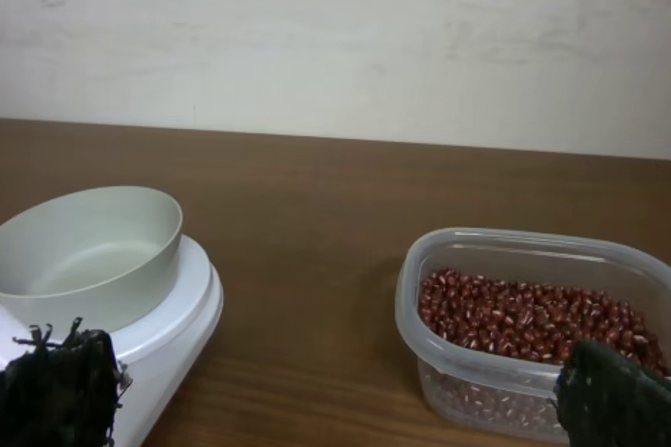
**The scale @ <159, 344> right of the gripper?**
no

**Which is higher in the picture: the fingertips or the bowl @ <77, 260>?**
the bowl @ <77, 260>

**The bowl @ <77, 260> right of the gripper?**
no

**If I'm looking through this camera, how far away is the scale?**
roughly 11.0 inches

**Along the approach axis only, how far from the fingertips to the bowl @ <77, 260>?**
roughly 8.3 inches

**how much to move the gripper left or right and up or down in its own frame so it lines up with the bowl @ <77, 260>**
left: 7.7 inches, down: 4.6 inches

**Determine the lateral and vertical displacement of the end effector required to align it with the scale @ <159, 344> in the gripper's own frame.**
left: 4.5 inches, down: 5.2 inches

